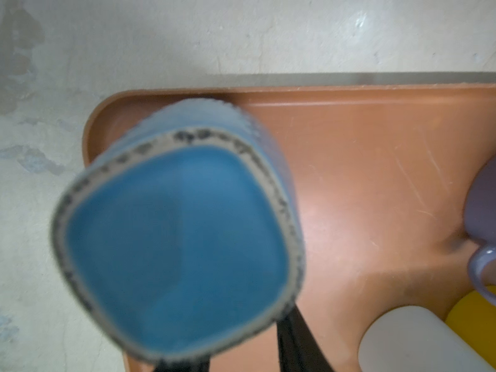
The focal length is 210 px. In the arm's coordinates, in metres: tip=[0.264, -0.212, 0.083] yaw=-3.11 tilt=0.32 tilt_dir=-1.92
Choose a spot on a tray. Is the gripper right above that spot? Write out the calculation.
Tray: pixel (387, 150)
Going straight down, the gripper lands at: (238, 236)
Offset right in the image ≈ 0.112 m
Offset up in the image ≈ 0.060 m
Image right, in the arm's axes = (cos(yaw), sin(yaw)) = (cos(-3.11), sin(-3.11)) = (-1.000, -0.032)
Image up, in the arm's axes = (-sin(yaw), cos(yaw)) = (0.032, -1.000)
Move = offset right × image right + offset up × image up = 0.112 × (-1.000, -0.032) + 0.060 × (0.032, -1.000) = (-0.110, -0.064) m
Goal = tip + move = (0.264, -0.212) + (-0.110, -0.064) = (0.154, -0.276) m
Distance to move = √((-0.110)² + (-0.064)²) = 0.127 m
Lined up (within 0.02 m)? 0.127 ≥ 0.02, so no
